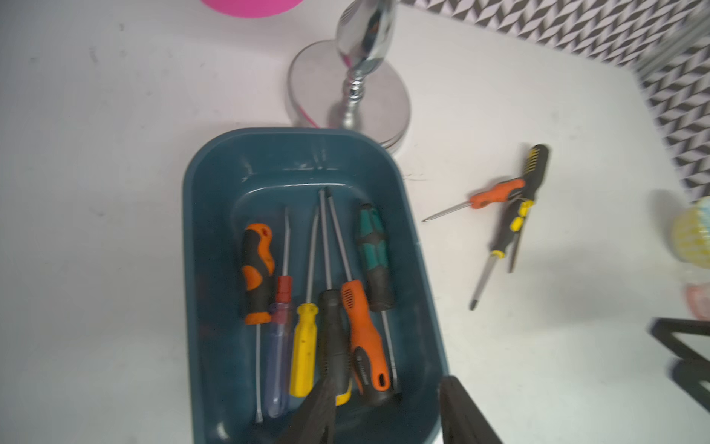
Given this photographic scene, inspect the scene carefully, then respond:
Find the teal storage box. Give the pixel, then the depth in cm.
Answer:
(192, 232), 17.1 cm

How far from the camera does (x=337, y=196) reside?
278 millimetres

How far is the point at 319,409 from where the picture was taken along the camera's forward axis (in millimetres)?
78

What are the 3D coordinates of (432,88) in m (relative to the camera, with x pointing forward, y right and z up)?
(0.377, 0.117, 0.183)

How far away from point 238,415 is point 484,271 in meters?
0.28

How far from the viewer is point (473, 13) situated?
0.44m

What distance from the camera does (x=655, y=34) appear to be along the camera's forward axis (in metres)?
0.48

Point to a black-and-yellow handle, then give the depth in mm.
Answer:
[334,338], 210 mm

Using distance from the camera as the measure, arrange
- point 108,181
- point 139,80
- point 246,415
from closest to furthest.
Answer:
point 246,415 < point 108,181 < point 139,80

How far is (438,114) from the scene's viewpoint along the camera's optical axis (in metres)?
0.36

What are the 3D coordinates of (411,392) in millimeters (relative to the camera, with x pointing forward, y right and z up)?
(209, 49, -139)

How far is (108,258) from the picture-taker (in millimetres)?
220

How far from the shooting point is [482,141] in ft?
1.19

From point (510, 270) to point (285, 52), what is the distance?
1.239ft

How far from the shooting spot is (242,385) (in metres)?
0.20

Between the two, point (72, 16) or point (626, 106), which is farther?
point (626, 106)

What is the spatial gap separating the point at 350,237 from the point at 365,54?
16.2 cm

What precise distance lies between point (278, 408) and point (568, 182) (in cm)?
47.4

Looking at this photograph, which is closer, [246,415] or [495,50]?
[246,415]
